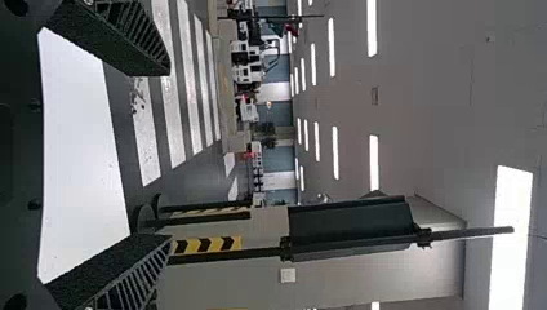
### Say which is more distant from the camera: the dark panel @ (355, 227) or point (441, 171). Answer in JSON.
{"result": "point (441, 171)"}

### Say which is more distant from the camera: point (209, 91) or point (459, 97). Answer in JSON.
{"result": "point (209, 91)"}

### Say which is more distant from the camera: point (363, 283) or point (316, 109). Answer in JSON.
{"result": "point (316, 109)"}

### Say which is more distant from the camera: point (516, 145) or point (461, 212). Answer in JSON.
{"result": "point (461, 212)"}

